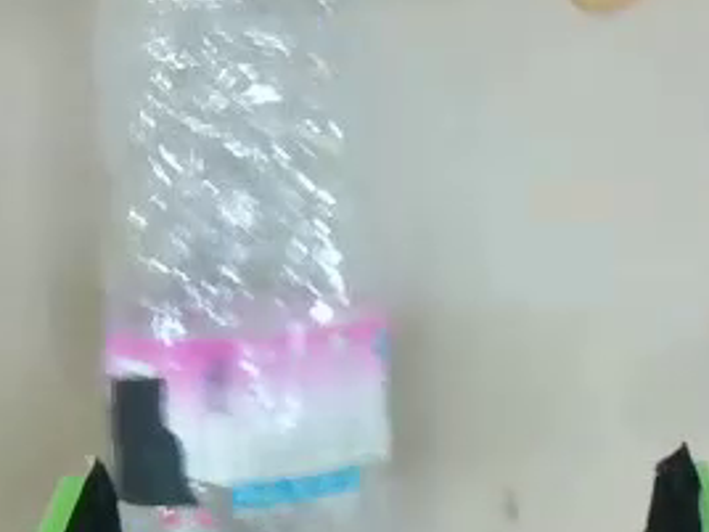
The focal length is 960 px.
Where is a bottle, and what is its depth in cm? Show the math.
Pixel: (244, 334)
Endpoints: (111, 318), (380, 311)
Apparent size = sqrt((380 - 111)^2 + (318 - 311)^2) = 269 px
True size: about 5.0 cm
Depth = focal length * true size / apparent size = 960 * 5.0 / 269 = 17.8 cm
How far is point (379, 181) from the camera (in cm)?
21.9
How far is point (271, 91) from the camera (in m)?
0.170
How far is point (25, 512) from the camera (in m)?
0.213
